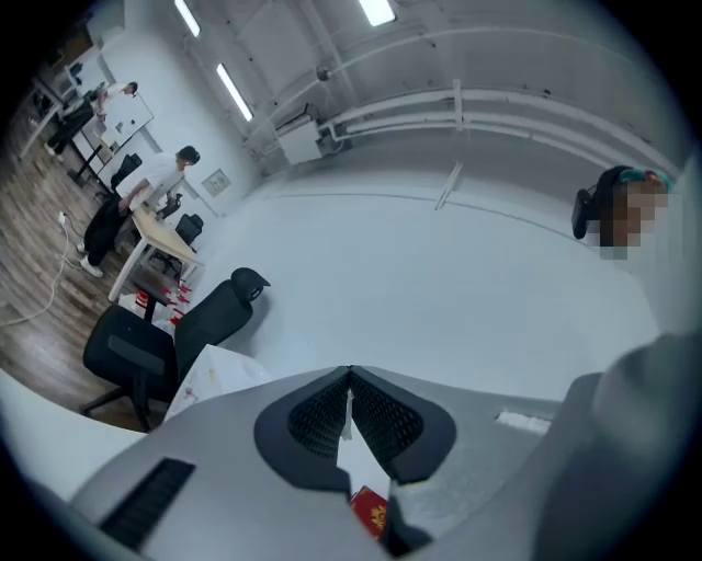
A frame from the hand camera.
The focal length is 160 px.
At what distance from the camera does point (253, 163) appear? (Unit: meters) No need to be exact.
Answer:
3.33 meters or so.
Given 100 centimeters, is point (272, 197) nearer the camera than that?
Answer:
no
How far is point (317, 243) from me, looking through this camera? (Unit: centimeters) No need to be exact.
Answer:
Looks like 111 centimeters.
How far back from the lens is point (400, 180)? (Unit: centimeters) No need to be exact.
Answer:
Somewhere near 132 centimeters.
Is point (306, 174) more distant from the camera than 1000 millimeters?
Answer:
yes
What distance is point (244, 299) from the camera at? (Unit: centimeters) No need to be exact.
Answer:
Around 78 centimeters.
